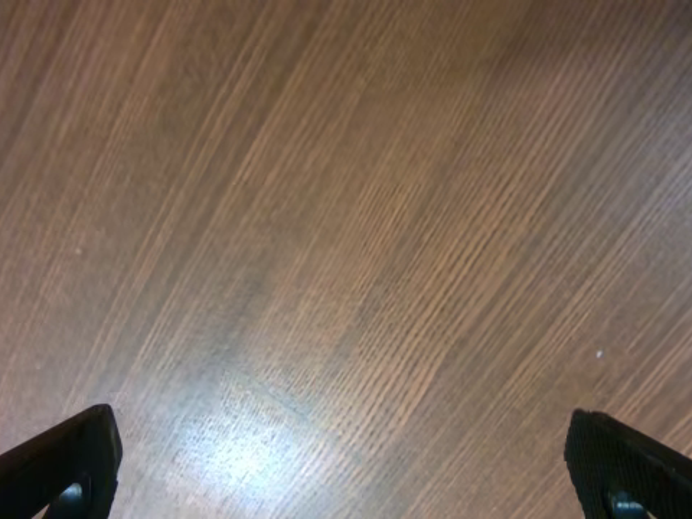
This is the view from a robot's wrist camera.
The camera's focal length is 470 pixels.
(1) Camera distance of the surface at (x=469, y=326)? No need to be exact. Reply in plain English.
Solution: In this image, the depth of the surface at (x=469, y=326) is roughly 0.23m.
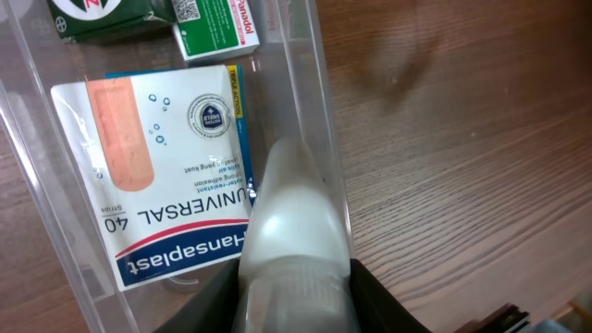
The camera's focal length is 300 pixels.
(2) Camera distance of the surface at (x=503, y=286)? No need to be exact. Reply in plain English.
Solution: In this image, the depth of the surface at (x=503, y=286) is roughly 0.39m.
